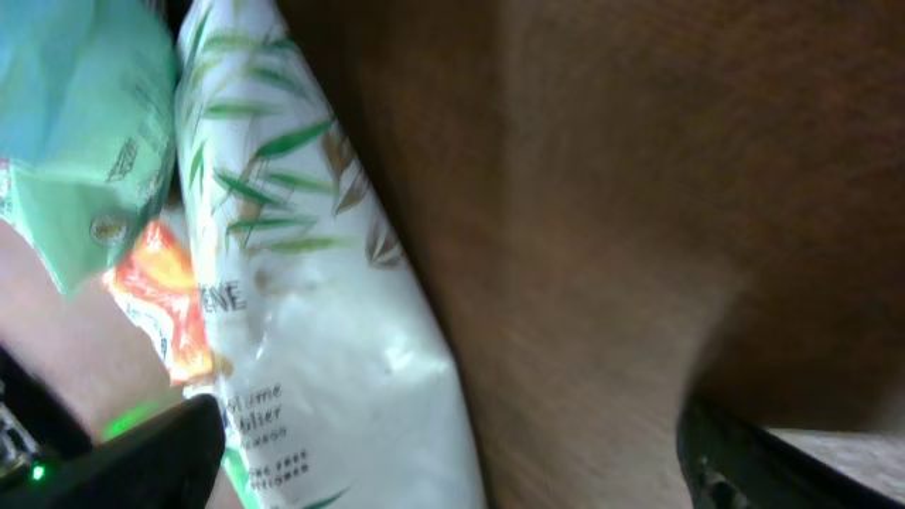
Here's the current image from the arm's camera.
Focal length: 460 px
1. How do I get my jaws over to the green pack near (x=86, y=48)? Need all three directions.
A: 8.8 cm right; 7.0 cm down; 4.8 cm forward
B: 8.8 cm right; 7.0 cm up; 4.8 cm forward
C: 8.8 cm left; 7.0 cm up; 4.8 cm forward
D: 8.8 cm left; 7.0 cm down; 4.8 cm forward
C
